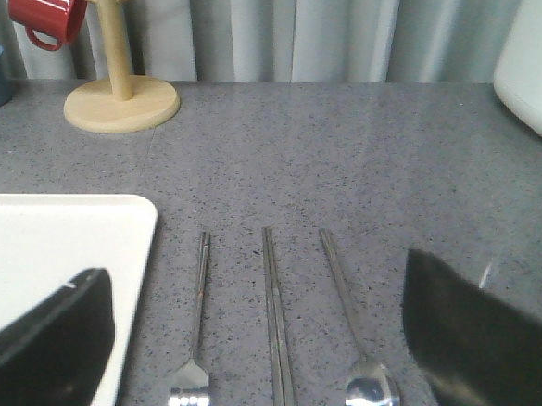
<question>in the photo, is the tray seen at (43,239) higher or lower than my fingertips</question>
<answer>The tray seen at (43,239) is higher in the photo.</answer>
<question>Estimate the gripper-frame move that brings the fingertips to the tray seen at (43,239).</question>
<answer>Using the gripper's own axes, the move from the fingertips to the tray seen at (43,239) is 192 mm to the left, 128 mm down and 262 mm forward.</answer>
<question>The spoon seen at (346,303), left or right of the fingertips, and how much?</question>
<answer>Estimate: 69 mm to the right.</answer>
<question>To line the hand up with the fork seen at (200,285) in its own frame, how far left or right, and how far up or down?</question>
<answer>You'd move 47 mm to the left and 144 mm down.</answer>
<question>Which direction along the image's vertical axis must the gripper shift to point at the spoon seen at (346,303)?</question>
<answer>Down, as the camera sees it.</answer>
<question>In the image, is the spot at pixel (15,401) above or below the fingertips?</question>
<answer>The spot at pixel (15,401) appears below the fingertips in the image.</answer>
